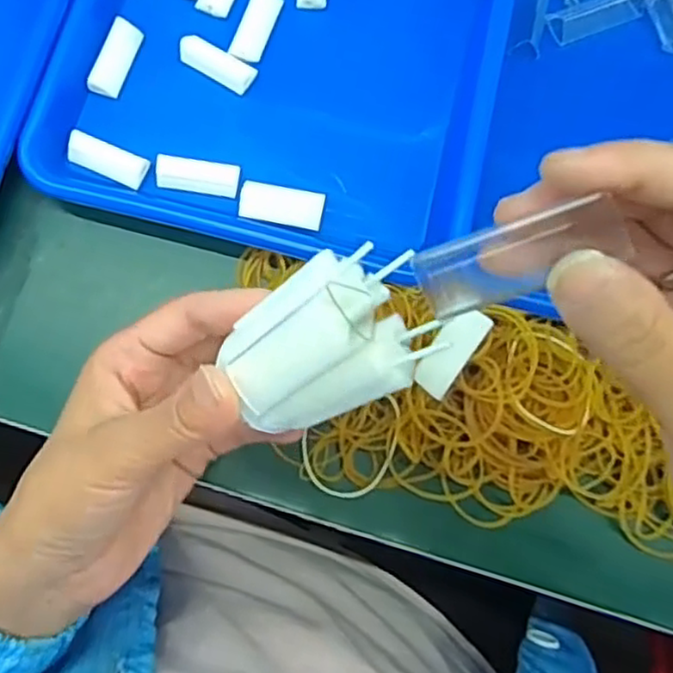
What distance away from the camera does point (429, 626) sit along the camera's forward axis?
1.566ft

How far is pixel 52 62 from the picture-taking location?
35.1cm

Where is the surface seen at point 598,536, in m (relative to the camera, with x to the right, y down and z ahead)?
(0.125, 0.092, 0.376)

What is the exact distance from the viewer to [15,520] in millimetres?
248

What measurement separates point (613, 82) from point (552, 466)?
0.736ft

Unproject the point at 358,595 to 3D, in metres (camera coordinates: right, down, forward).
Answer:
(0.009, 0.148, 0.448)

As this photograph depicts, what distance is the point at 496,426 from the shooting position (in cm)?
35.7

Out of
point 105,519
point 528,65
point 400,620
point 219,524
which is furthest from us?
point 219,524

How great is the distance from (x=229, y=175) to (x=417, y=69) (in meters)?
0.132

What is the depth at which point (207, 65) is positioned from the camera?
1.222 feet

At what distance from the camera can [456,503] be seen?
0.369 metres

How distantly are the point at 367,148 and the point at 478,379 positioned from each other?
138mm

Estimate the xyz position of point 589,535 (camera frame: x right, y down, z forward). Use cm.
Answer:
(12.1, 9.3, 37.7)

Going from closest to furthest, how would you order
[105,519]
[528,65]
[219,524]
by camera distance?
[105,519]
[528,65]
[219,524]

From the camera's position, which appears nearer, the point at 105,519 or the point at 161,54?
the point at 105,519

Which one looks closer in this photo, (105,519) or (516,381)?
(105,519)

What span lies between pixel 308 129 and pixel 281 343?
0.677 feet

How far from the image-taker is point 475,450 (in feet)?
1.177

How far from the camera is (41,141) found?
0.351 meters

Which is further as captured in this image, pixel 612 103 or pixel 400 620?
pixel 400 620

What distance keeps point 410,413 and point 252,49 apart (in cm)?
22.3

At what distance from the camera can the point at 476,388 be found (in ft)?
1.180

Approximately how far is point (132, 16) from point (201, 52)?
54 mm
